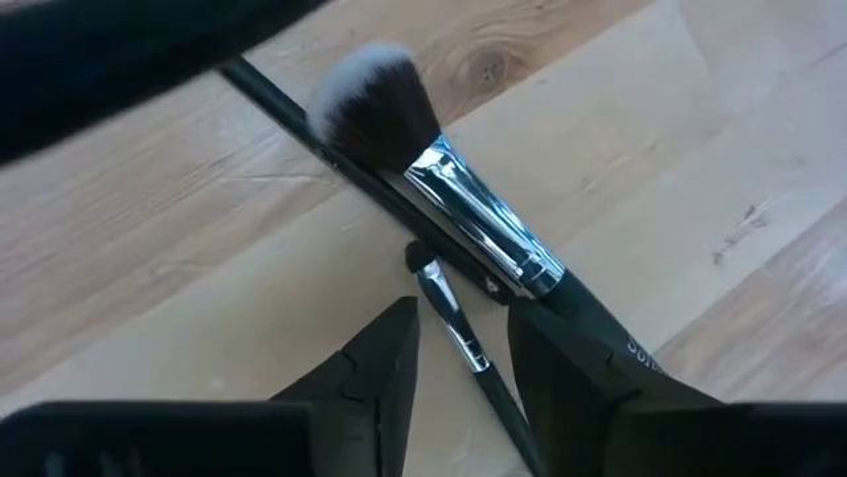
What move in the plane at right angles to the fingers makes the tool tip face the brush near [421, 263] head-on?
Left: 11 millimetres, up: 14 millimetres.
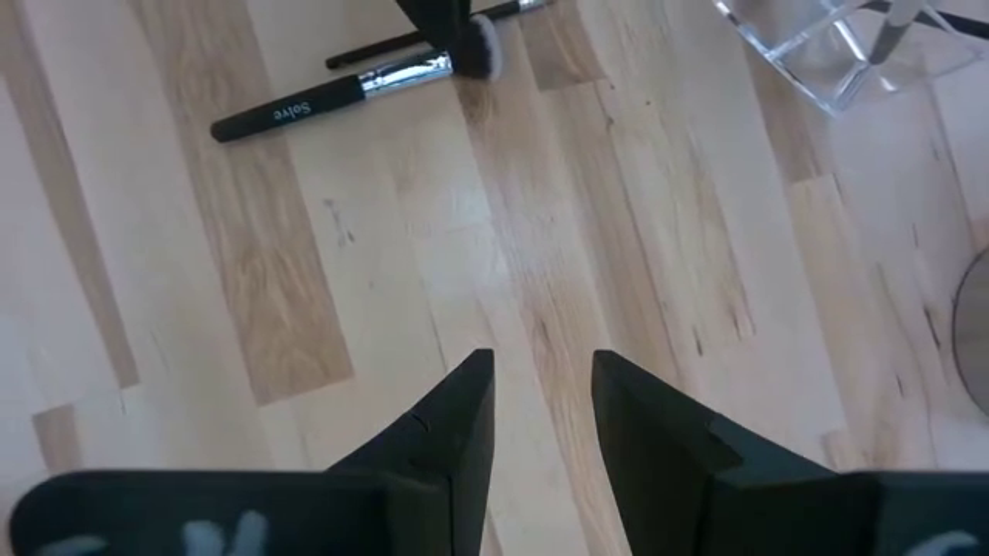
What move in the plane at right angles to the fingers makes the tool tip face the thin dark makeup brush near [393, 47] head-on?
A. left: 62 millimetres, down: 77 millimetres
B. left: 62 millimetres, up: 77 millimetres
C. right: 62 millimetres, up: 77 millimetres
D. right: 62 millimetres, down: 77 millimetres
B.
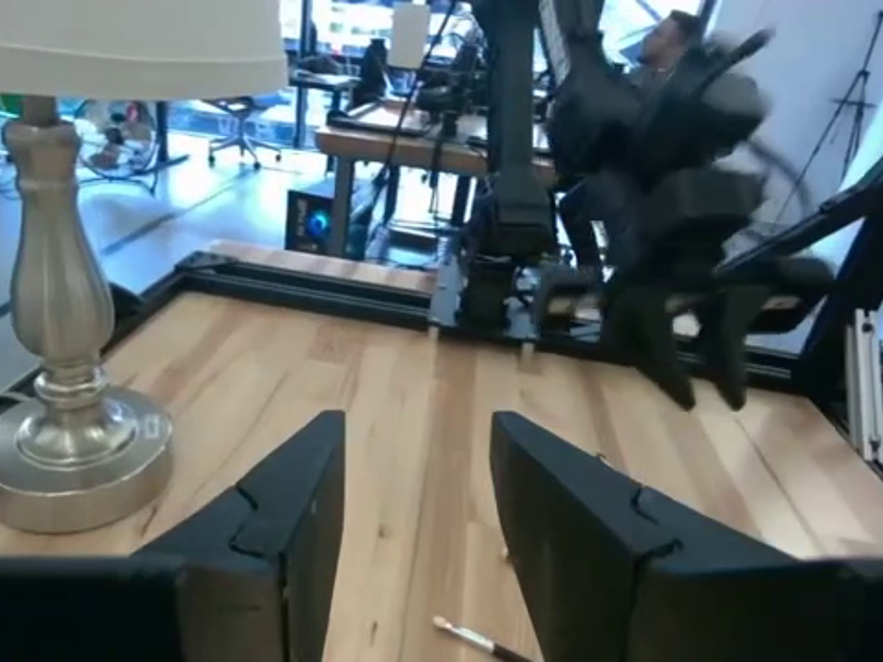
What move in the plane at right angles to the fingers makes the tool tip face the makeup brush near [468, 635] head-on?
A. left: 47 millimetres, down: 224 millimetres
B. left: 47 millimetres, up: 224 millimetres
C. right: 47 millimetres, down: 224 millimetres
D. right: 47 millimetres, up: 224 millimetres
C.
